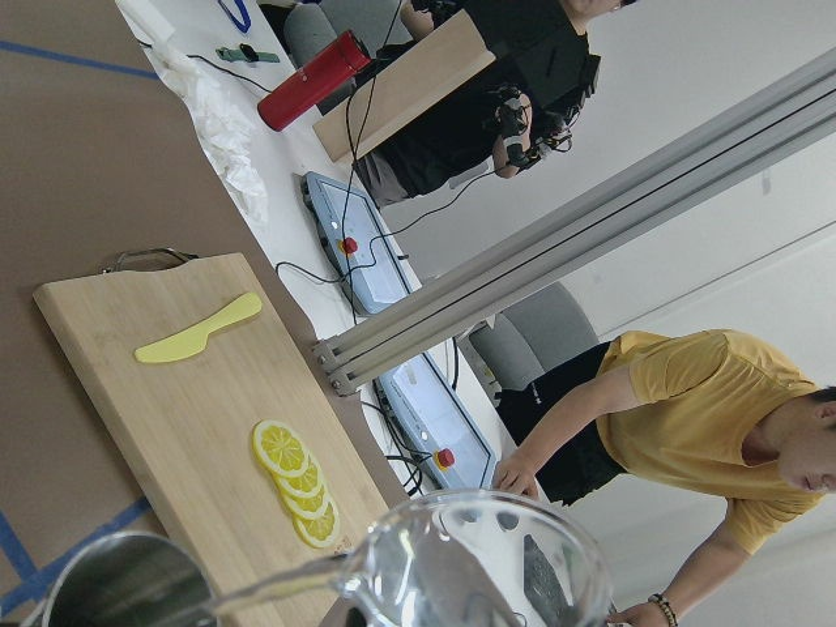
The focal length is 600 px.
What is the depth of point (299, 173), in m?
1.140
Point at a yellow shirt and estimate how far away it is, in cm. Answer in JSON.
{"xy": [707, 384], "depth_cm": 130.9}
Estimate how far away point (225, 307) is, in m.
0.569
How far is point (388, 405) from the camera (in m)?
0.962
